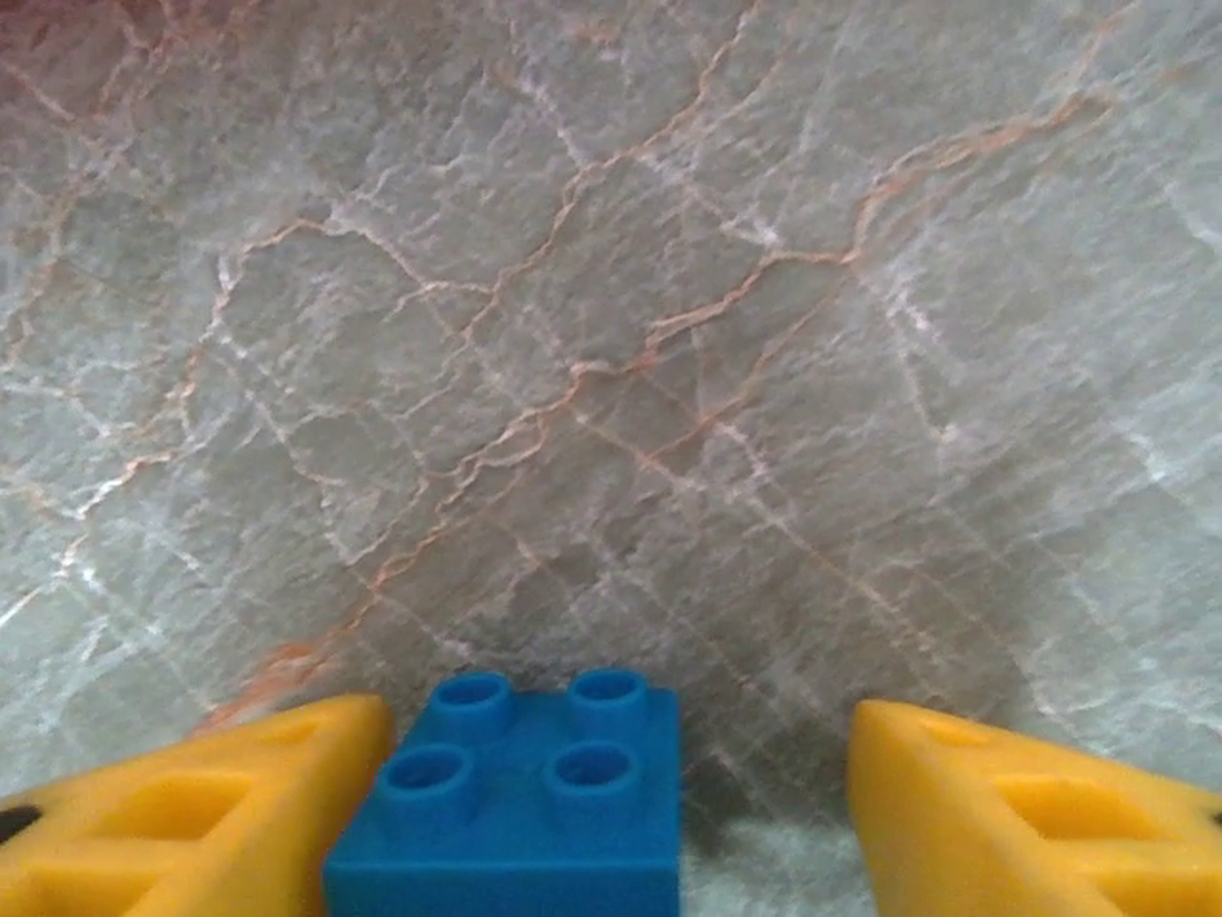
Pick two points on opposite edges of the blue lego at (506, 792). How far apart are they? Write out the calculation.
True size: about 2.9 cm
Opposite edges: (371, 792), (678, 792)
Apparent size = 678 - 371 = 307 px
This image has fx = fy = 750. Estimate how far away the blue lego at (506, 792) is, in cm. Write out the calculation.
Depth = focal length * true size / apparent size = 750 * 2.9 / 307 = 7.1 cm
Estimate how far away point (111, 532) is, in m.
0.10
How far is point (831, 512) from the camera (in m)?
0.09
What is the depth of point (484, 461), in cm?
9.0
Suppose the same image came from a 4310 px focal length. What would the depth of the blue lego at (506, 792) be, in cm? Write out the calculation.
Depth = focal length * true size / apparent size = 4310 * 2.9 / 307 = 40.7 cm
